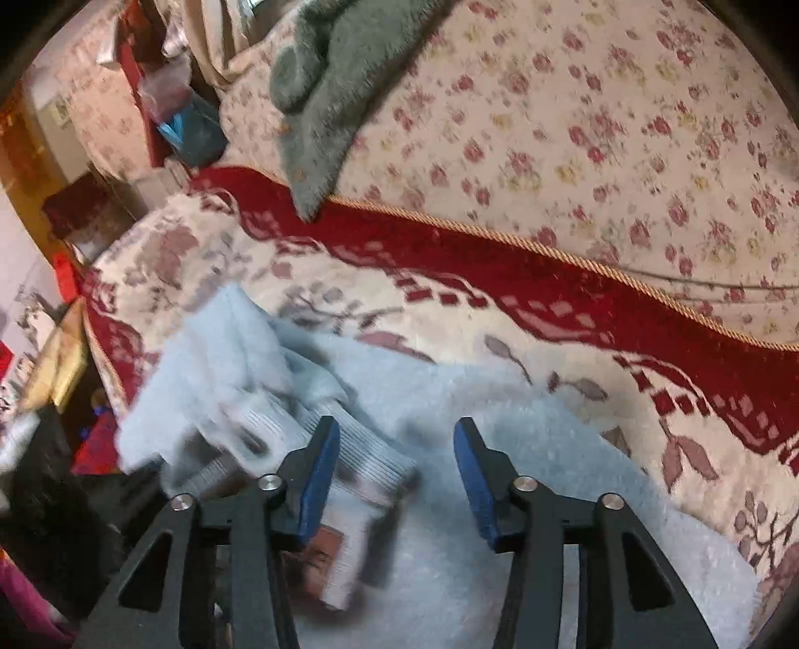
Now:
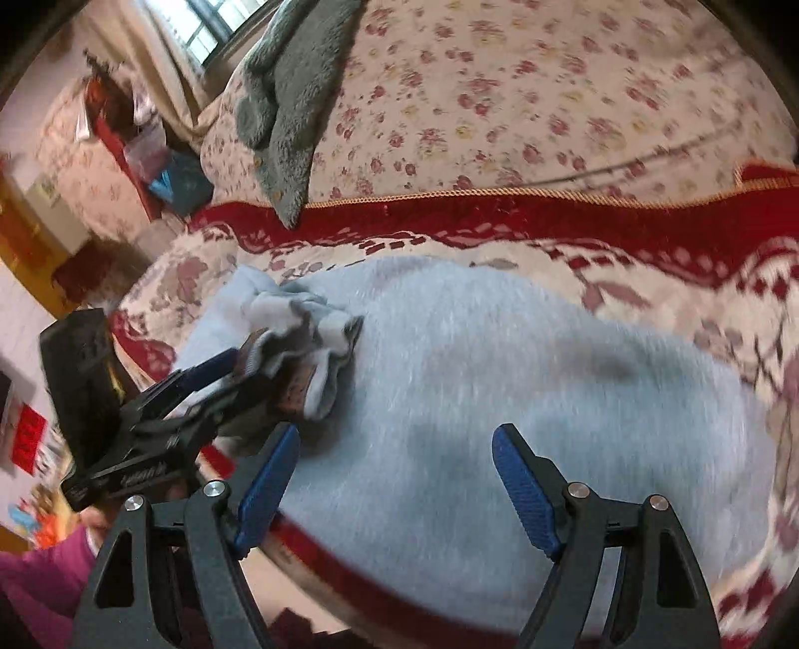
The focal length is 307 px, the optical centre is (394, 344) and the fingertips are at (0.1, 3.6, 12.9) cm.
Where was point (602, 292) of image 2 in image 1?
[681, 454]
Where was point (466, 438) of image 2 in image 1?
out of view
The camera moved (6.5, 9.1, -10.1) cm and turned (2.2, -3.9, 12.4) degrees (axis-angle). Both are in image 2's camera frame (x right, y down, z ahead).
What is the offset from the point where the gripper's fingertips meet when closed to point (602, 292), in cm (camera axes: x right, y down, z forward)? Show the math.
Same point in image 1: (681, 454)
Lens distortion: too large to triangulate
Estimated depth ≈ 23.5 cm
Right of the camera ≈ 19.3 cm
Down from the camera ≈ -4.8 cm
From the fingertips = (right, down, depth) - fingertips = (19.3, -4.8, 23.5) - (0.1, 3.6, 12.9) = (19.2, -8.4, 10.6) cm
Between the fingers? no
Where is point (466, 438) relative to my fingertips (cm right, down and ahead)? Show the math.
Same point in image 1: out of view, so can't triangulate
Estimated depth ≈ 16.4 cm
Right of the camera ≈ 4.0 cm
Down from the camera ≈ 5.3 cm
From the fingertips = (right, down, depth) - fingertips = (4.0, 5.3, 16.4) - (0.1, 3.6, 12.9) = (3.9, 1.7, 3.5) cm
Between the fingers? no
